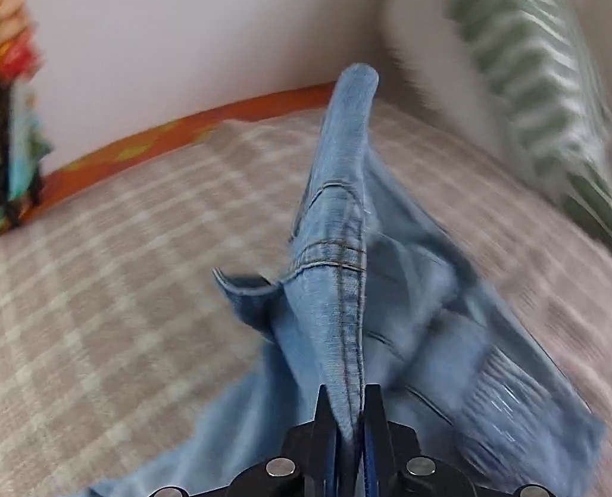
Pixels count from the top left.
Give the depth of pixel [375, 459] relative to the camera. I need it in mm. 72
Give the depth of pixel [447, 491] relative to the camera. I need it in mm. 57
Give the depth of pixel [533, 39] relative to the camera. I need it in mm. 315
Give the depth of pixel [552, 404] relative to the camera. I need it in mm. 180
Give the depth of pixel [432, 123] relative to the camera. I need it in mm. 442
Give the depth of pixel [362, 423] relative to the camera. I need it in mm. 93
